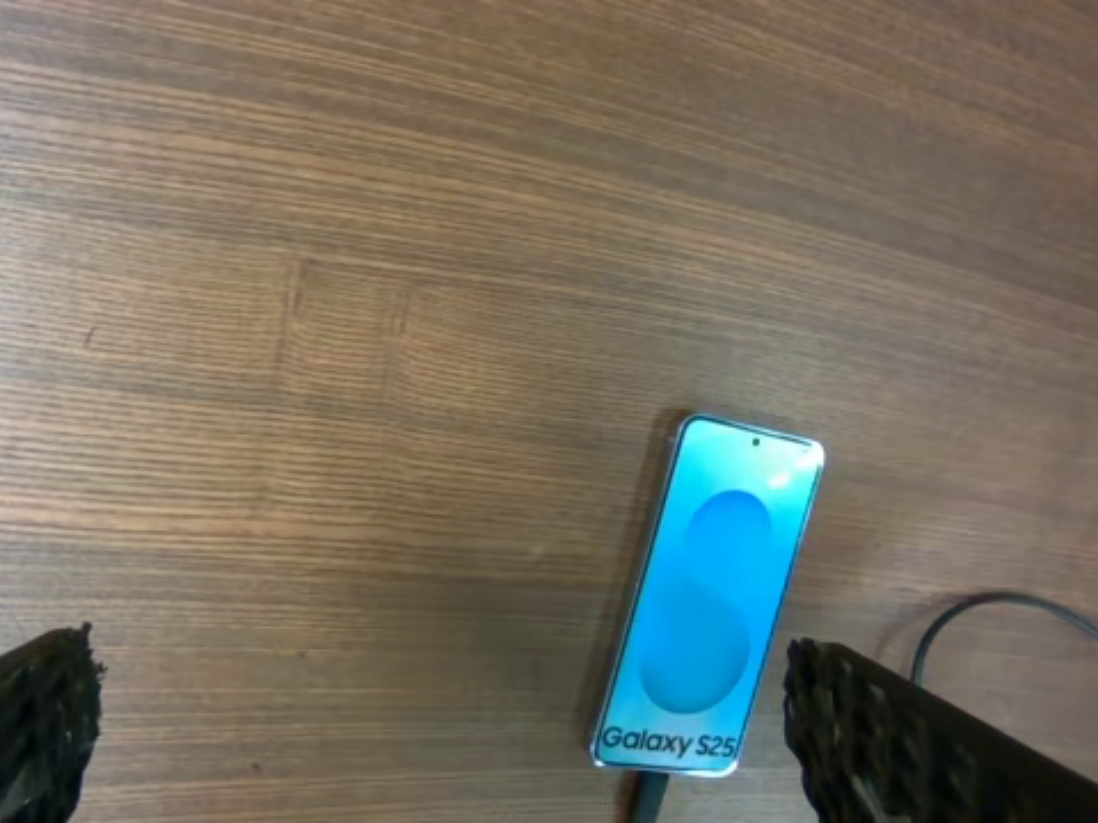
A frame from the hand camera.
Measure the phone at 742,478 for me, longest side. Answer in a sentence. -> My estimate is 14.5 centimetres.
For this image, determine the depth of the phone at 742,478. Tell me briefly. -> About 29.5 centimetres.
